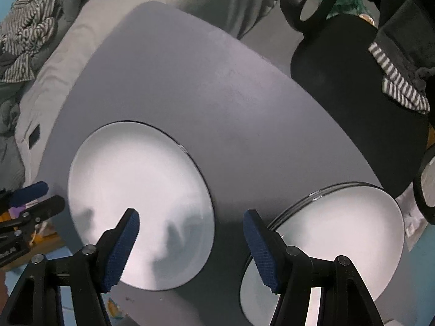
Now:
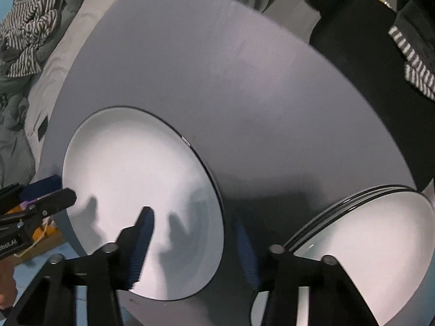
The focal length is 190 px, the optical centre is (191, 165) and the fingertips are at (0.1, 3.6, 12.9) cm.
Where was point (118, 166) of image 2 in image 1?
[121, 175]
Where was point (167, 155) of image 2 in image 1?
[167, 162]
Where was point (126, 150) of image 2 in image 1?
[129, 161]
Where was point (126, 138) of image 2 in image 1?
[129, 148]
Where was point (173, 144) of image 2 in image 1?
[171, 151]
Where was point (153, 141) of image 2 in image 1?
[153, 149]
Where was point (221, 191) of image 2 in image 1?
[214, 195]
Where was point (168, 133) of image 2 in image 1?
[167, 142]
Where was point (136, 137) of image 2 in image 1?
[137, 147]
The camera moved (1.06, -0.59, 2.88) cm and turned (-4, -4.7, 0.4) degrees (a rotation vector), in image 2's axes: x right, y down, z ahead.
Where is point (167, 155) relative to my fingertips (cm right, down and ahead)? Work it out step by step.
In image 1: (167, 162)
Lens distortion: small
Corrected for the turn = (167, 162) rotated by (4, 4.7, -0.4) degrees = (183, 149)
Disparity in x = 183 - 167 = 16 px
Pixels from centre = 183 - 191 = -8 px
Depth = (focal length * move right - pixels from centre * move ahead) / disparity = (190 * 1.06 - (-8) * 2.88) / 16 = (201.4 - (-23.04)) / 16 = 224.44 / 16 = 14.0 cm
Right of the camera = (x - centre x) * depth / focal length = (167 - 191) * 14.0 / 190 = -1.8 cm
Down from the camera = (y - centre y) * depth / focal length = (155 - 165) * 14.0 / 190 = -0.7 cm
Offset = (right, down, depth) - fingertips = (-1.8, -0.7, 14.0) - (0.1, 3.6, 12.9) = (-1.9, -4.3, 1.1) cm
Between the fingers? no
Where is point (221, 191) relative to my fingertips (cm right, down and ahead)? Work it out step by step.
In image 1: (214, 195)
Lens distortion: small
Corrected for the turn = (214, 195) rotated by (4, 4.7, -0.4) degrees = (230, 182)
Disparity in x = 230 - 221 = 9 px, too small to triangulate
Depth by eye ≈ 13.5 cm
Right of the camera = (x - centre x) * depth / focal length = (221 - 191) * 13.5 / 190 = 2.1 cm
Down from the camera = (y - centre y) * depth / focal length = (191 - 165) * 13.5 / 190 = 1.8 cm
Offset = (right, down, depth) - fingertips = (2.1, 1.8, 13.5) - (0.1, 3.6, 12.9) = (2.0, -1.8, 0.6) cm
Between the fingers? maybe
